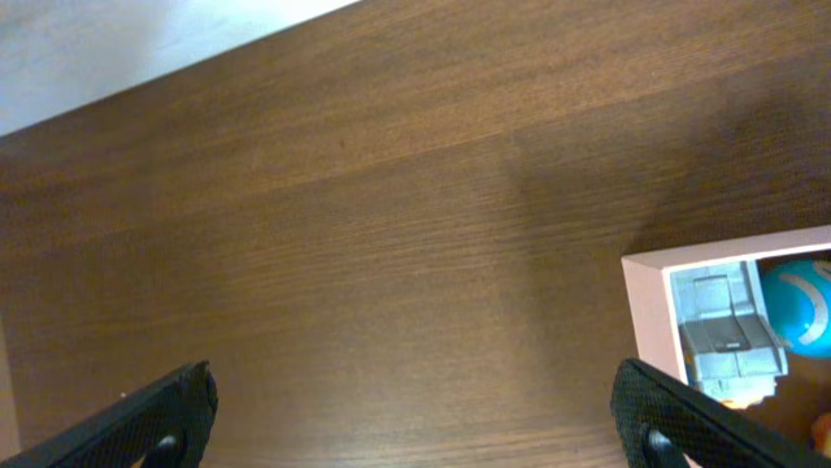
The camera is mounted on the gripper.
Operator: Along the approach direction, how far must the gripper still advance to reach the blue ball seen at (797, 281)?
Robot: ~142mm
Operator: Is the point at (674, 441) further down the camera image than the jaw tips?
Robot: Yes
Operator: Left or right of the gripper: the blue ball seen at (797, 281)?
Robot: Right
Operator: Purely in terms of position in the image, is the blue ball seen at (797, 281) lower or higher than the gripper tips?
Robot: Higher
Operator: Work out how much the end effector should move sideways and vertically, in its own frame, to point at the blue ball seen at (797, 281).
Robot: Right: 229mm; down: 63mm
